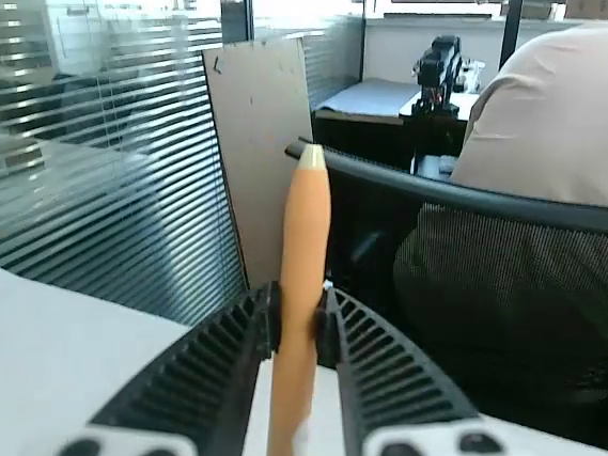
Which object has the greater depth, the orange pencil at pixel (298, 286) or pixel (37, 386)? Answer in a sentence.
Of the orange pencil at pixel (298, 286) and pixel (37, 386), the more distant from the viewpoint is pixel (37, 386).

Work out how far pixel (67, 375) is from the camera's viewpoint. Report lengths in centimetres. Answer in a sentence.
Pixel (67, 375) appears at a camera distance of 45.9 centimetres.

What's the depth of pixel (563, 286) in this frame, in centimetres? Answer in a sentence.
The depth of pixel (563, 286) is 52.8 centimetres.

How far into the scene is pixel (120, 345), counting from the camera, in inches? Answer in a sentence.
Pixel (120, 345) has a depth from the camera of 19.4 inches.

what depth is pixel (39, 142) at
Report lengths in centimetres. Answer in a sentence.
The camera sees pixel (39, 142) at a depth of 75.7 centimetres.

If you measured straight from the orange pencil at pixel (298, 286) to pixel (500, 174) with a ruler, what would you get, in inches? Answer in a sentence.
The vector from the orange pencil at pixel (298, 286) to pixel (500, 174) has a length of 20.7 inches.

